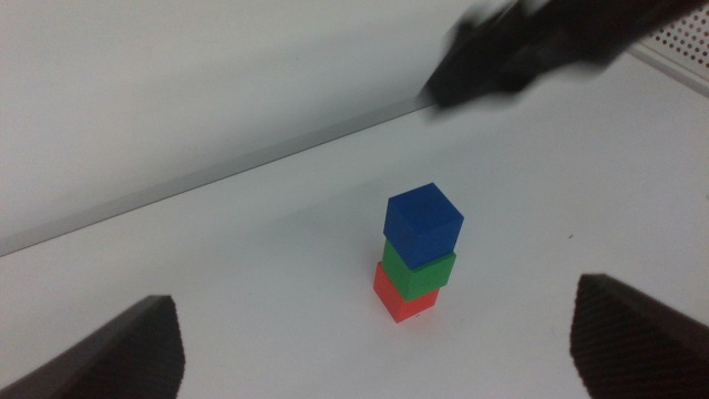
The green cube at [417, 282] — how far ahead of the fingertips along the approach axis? 31.1 cm ahead.
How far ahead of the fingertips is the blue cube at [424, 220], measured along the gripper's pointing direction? Still 30.1 cm.
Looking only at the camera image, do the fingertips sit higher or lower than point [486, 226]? The fingertips are lower in the camera image.
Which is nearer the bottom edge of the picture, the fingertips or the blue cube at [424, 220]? The fingertips are nearer the bottom of the picture than the blue cube at [424, 220].
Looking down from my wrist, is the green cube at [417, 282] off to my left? no
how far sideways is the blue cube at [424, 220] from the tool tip It's 5.8 cm right.
